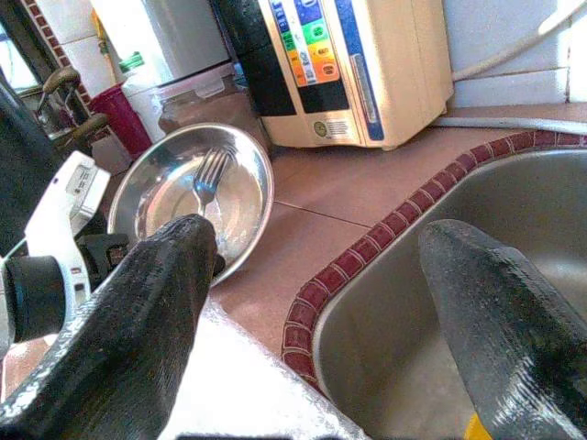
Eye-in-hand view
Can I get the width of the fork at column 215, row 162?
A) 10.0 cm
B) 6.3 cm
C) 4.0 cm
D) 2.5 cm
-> D) 2.5 cm
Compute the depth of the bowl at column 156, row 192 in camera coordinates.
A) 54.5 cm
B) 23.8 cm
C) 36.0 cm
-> C) 36.0 cm
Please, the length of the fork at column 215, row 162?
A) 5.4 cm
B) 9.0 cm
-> A) 5.4 cm
